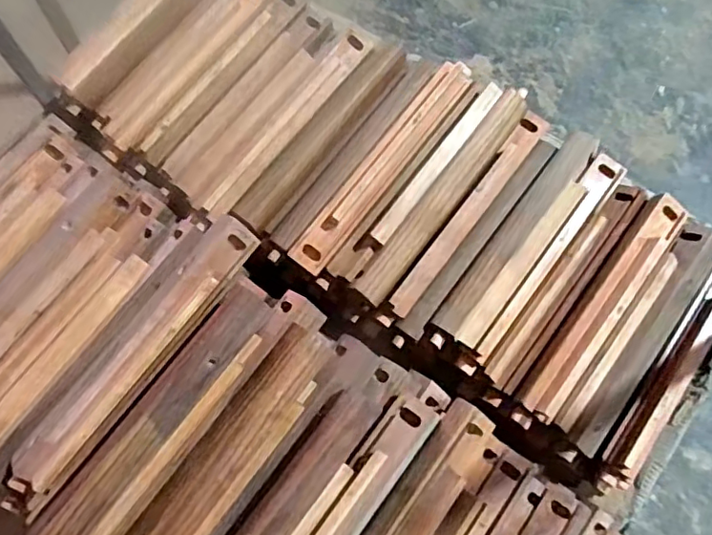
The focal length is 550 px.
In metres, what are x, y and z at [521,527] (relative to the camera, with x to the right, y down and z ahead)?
(0.210, 0.330, 0.704)

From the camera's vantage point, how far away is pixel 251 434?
61.9 cm

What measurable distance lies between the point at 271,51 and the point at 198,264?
38.2 centimetres

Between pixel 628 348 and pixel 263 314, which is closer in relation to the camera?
pixel 263 314

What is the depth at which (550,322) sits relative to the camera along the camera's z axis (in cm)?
77.6

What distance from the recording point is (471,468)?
25.86 inches

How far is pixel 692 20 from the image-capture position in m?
1.21

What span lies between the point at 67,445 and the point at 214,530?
191 mm

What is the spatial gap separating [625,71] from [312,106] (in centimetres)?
78.2

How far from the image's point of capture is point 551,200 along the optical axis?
2.602 ft

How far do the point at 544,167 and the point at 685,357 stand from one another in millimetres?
329

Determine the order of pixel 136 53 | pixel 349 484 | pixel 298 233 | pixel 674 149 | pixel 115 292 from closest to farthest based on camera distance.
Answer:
pixel 349 484 → pixel 115 292 → pixel 298 233 → pixel 136 53 → pixel 674 149

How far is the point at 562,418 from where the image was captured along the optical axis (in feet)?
2.41

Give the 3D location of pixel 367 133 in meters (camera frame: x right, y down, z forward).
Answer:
(0.017, -0.196, 0.811)

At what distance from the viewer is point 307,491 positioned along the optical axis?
1.955ft

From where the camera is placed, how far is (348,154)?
80.2 cm

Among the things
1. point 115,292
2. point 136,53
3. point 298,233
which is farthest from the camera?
point 136,53

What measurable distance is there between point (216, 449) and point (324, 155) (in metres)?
0.44

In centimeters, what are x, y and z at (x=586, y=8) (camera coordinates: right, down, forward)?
(52.1, -58.6, 125.5)

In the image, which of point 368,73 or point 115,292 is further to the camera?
point 368,73

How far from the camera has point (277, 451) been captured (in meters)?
0.65

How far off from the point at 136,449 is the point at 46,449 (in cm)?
12.4

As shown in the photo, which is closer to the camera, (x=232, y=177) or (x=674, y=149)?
(x=232, y=177)
